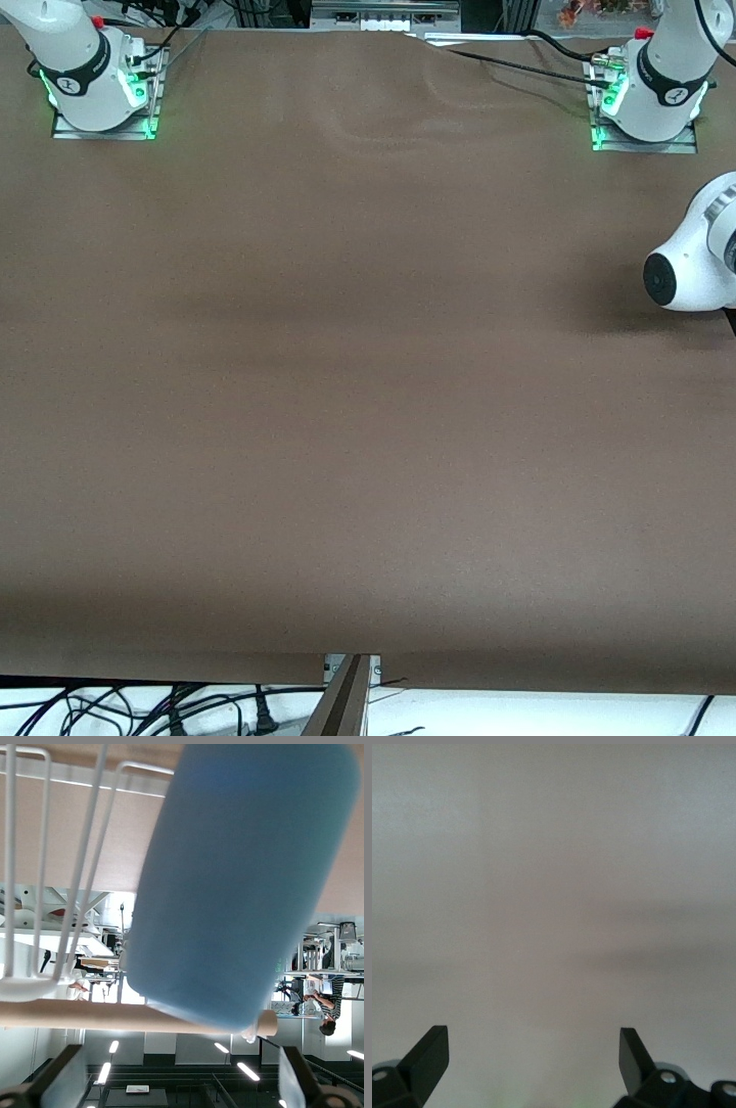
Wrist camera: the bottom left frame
offset from gripper axis to the cup @ (241, 868) - 2.4 cm right, 8.6 cm up.
